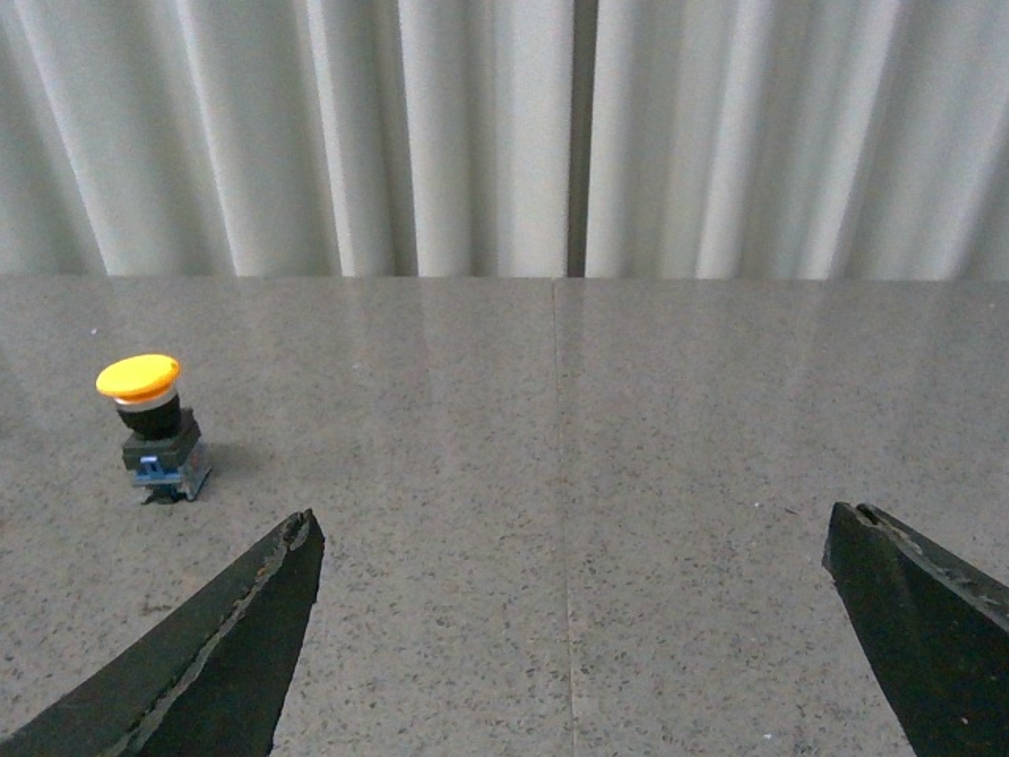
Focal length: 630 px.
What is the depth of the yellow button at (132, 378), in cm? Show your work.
True size ≈ 3.9 cm
Endpoints: (96, 378), (174, 378)
Size in pixels = 174 - 96 = 78 px
Distance from the camera = focal length × true size / size in pixels = 630 × 3.9 / 78 = 31.5 cm
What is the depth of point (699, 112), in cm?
59.2
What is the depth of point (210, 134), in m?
0.588
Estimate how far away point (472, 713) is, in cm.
24.5
